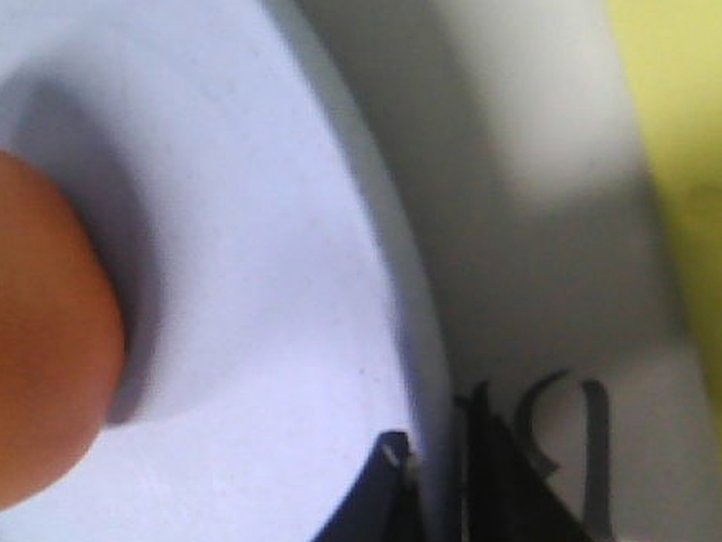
The gripper must shift which way to line up with the plate seen at (105, 38), left or right? Answer in a sentence. From the hand's current position, the plate seen at (105, 38) is to the left.
how far in front of the tool tip is the plate seen at (105, 38), along the approach
Report lengths in centimeters. Answer in a sentence. Counting only the direction the gripper points, the plate seen at (105, 38) is ahead of the jaw tips by 5.2 cm.
From the end effector's own viewpoint, up or down to point at the plate seen at (105, 38)? Answer in a sentence. In the gripper's camera frame, the direction toward the plate seen at (105, 38) is up.
